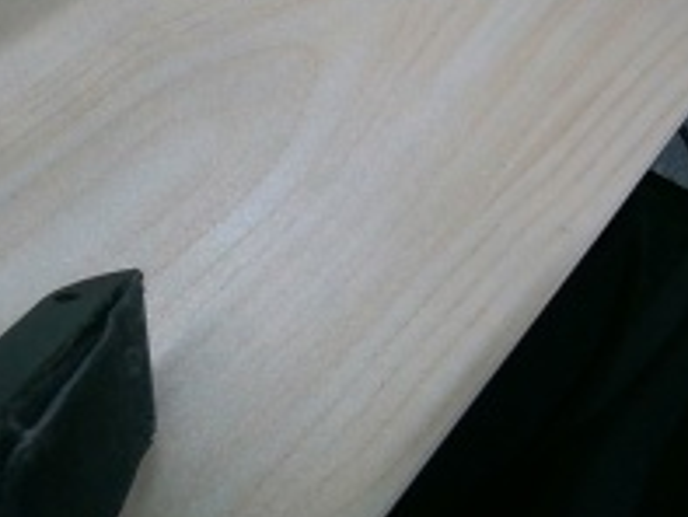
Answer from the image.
(1) For my depth test, please say which of the surface at (x=591, y=165) and the surface at (x=22, y=413) is the farther object.
(a) the surface at (x=22, y=413)
(b) the surface at (x=591, y=165)
Solution: (b) the surface at (x=591, y=165)
(2) What distance separates the surface at (x=5, y=19) from the surface at (x=235, y=179)?
(a) 8mm
(b) 50mm
(c) 27mm
(d) 14mm
Solution: (b) 50mm
(3) Estimate the true distance between the surface at (x=494, y=427) and the surface at (x=350, y=186).
(a) 194mm
(b) 103mm
Solution: (b) 103mm
(4) Which has the larger depth value, the surface at (x=550, y=253) or the surface at (x=494, y=427)?
(a) the surface at (x=550, y=253)
(b) the surface at (x=494, y=427)
Solution: (b) the surface at (x=494, y=427)
(5) how far away is the surface at (x=350, y=186) from the camera in this shot
(a) 130mm
(b) 287mm
(c) 631mm
Solution: (a) 130mm
